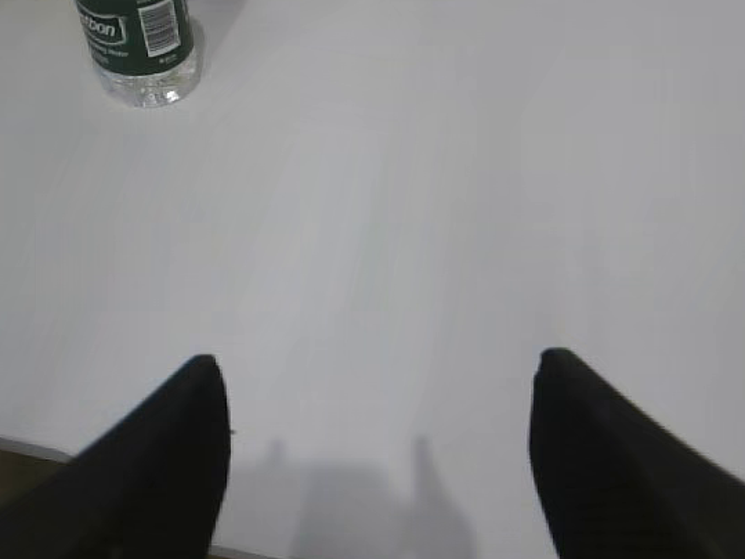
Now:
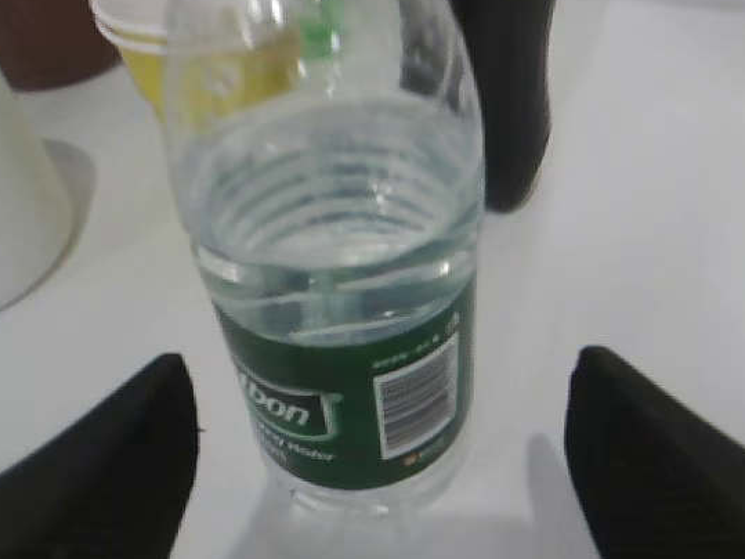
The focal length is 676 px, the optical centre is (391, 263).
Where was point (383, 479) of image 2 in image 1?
[149, 70]
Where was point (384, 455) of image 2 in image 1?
[149, 54]
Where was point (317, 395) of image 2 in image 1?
[116, 17]
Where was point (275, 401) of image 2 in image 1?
[100, 25]
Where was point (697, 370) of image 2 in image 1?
[309, 53]
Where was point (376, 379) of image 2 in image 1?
[139, 9]
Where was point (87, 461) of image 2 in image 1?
on the gripper
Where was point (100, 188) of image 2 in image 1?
out of view
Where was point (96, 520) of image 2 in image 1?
on the gripper
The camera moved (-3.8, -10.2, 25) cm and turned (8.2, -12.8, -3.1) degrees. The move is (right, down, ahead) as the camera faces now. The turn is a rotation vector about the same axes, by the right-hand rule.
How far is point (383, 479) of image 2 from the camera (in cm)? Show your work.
Match in image 1: (149, 70)
Lens distortion: small
With the camera's turn undone = (149, 70) rotated by (-8.2, 12.8, 3.1) degrees = (321, 171)
Shift in y = 171 - 479 = -308 px
Pixels from centre = 171 - 263 = -92 px
Depth = (focal length × move down - pixels from centre × move ahead) / shift = (676 × (-10.2) - (-92) × 25) / (-308) = (-6895.2 - (-2300)) / (-308) = -4595.2 / (-308) = 14.9 cm
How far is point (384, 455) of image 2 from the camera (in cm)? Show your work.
Match in image 1: (149, 54)
Lens distortion: small
With the camera's turn undone = (149, 54) rotated by (-8.2, 12.8, 3.1) degrees = (322, 156)
Shift in y = 156 - 455 = -299 px
Pixels from centre = 156 - 263 = -107 px
Depth = (focal length × move down - pixels from centre × move ahead) / shift = (676 × (-10.2) - (-107) × 25) / (-299) = (-6895.2 - (-2675)) / (-299) = -4220.2 / (-299) = 14.1 cm
